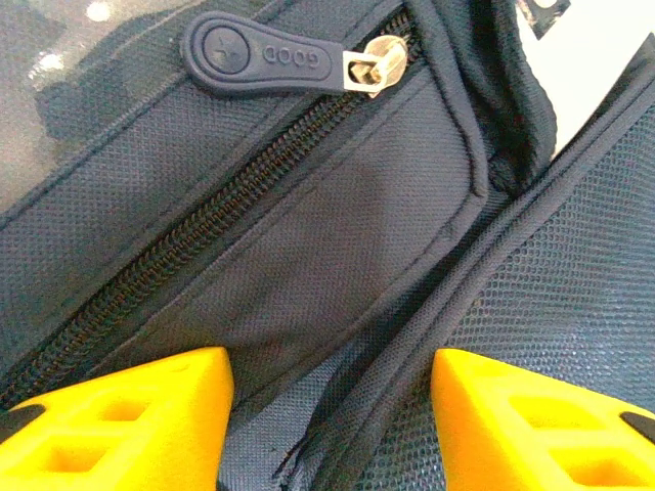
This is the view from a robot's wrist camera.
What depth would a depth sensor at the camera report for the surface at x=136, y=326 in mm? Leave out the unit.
82
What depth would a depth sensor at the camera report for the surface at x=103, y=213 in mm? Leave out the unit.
76
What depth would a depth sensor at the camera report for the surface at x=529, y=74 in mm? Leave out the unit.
98
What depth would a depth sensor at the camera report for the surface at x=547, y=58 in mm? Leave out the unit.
102
